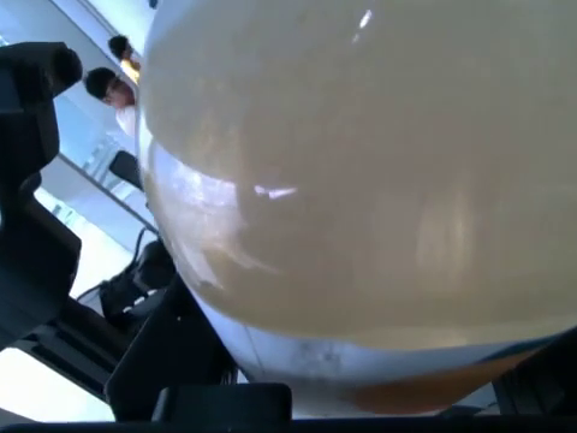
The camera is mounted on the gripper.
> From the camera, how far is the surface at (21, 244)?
25.1 centimeters
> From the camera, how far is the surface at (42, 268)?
26.0 centimeters
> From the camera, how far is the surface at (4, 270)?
24.7 centimeters
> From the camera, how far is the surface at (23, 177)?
24.4 centimeters
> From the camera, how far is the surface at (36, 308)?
26.4 centimeters
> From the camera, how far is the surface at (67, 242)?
27.7 centimeters
